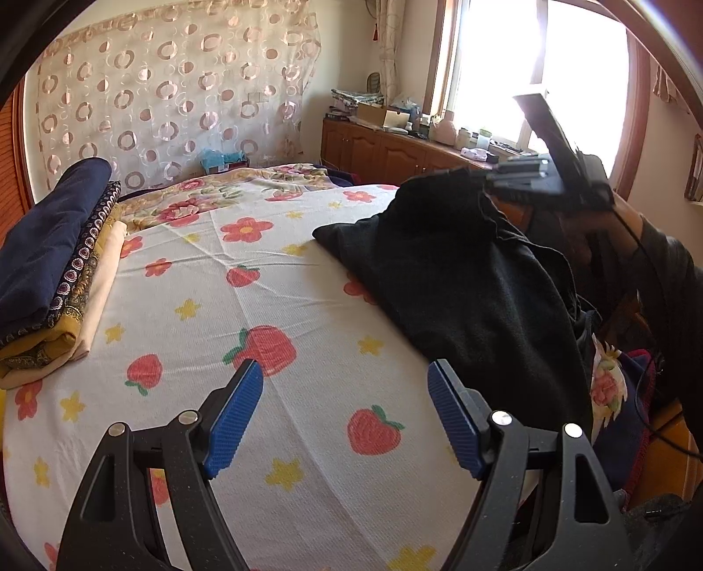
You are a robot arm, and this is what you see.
[request] Work out which of the spot at (x=292, y=325) and the spot at (x=455, y=388) is closer to the camera.
[reply] spot at (x=455, y=388)
[request] How far away does the spot at (x=236, y=388) sit from the point where this was shot (mm)? Roughly is fine. Just the number.
[reply] 87
[request] Say the depth of the spot at (x=263, y=281). [mm] Roughly is fine. Just the number.
[reply] 245
[request] Not the pixel distance, the real one: how far is the spot at (x=398, y=97) from the spot at (x=330, y=210) (mm)? Roughly is fine. Just the number.
[reply] 1934
[request] Pick the nearer of the spot at (x=398, y=97) and the spot at (x=263, y=446).
[reply] spot at (x=263, y=446)
